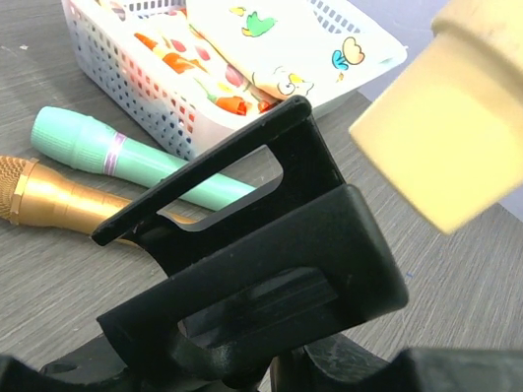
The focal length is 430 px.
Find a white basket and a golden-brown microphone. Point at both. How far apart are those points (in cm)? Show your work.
White basket: at (135, 78), depth ≈ 36.2 cm
Golden-brown microphone: at (22, 191), depth ≈ 28.4 cm
Difference across the image ≈ 12.0 cm
Depth difference = 36.2 - 28.4 = 7.8 cm
Distance = sqrt(difference across the image^2 + depth difference^2) = sqrt(12.0^2 + 7.8^2) = 14.3 cm
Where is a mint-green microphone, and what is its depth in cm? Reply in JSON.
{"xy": [74, 138], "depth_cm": 33.4}
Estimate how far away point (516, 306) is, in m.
0.459
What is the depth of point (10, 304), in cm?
27.8
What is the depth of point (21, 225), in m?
0.315
